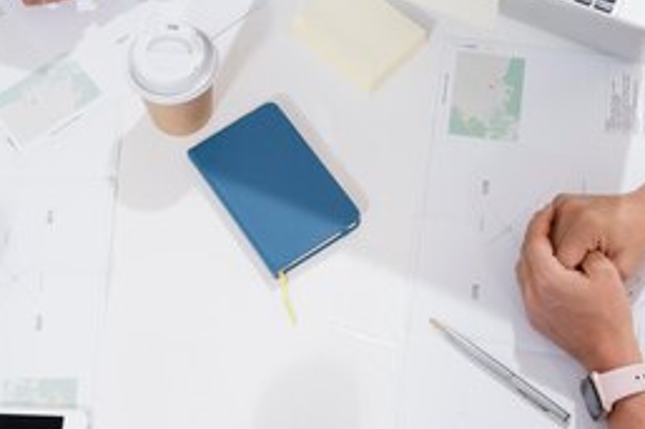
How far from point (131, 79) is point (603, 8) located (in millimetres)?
438

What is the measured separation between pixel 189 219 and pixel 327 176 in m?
0.14

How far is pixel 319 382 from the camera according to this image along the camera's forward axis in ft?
3.58

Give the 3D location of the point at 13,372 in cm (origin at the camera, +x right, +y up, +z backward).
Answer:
(-28, -14, -110)

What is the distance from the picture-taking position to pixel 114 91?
1.20 metres

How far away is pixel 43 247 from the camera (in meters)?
1.14

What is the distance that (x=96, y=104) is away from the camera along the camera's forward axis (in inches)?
47.2

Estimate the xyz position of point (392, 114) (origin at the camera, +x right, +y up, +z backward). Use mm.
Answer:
(69, 100, -1190)

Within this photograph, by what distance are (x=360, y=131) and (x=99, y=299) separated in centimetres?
30

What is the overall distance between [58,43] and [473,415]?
0.56 meters

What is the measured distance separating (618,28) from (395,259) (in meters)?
0.29

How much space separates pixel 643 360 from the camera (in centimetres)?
108

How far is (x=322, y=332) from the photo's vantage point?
3.63ft

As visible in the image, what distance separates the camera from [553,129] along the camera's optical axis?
3.89 feet

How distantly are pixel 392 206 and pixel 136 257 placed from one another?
0.81ft

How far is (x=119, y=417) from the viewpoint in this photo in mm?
1075

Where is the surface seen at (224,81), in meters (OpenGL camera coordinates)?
(-0.10, 0.13, -1.21)

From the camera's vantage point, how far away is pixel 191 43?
1.08m
